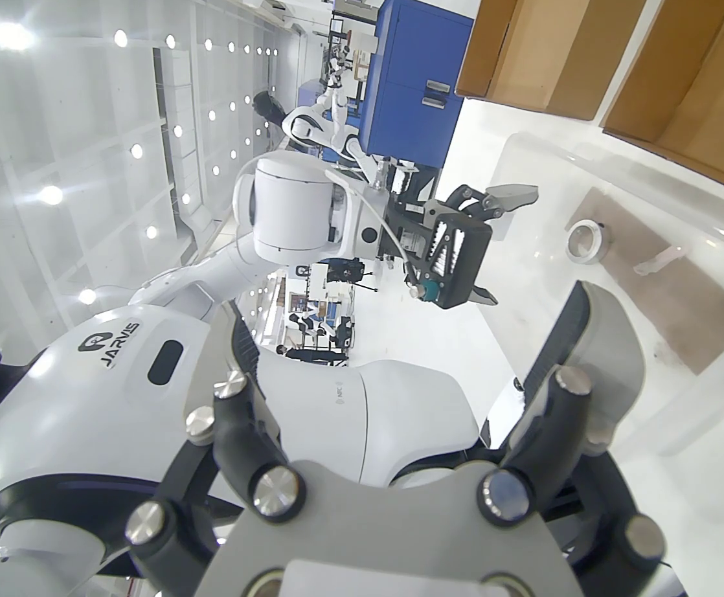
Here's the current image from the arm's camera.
Which one is closer to the lens, point (303, 7) or point (539, 289), in this image? -> point (539, 289)
I'd like the distance from the camera to point (589, 95). (Unit: centimetres) Just the number. -> 30.8
Please report the distance between the lens and point (289, 388). (Unit: centimetres) Just the number. -> 46.9
Estimate the camera's range to point (160, 4). (Unit: centimetres) Just the number. -> 409.1
How far does the camera sit from point (341, 399) (centimetres)? Just the number. -> 47.9
Between point (320, 195) and point (341, 399), what's the distance (centimetres)? Just the number. -> 31.1
distance camera point (320, 195)
(Unit: centimetres) Just the number. -> 29.6
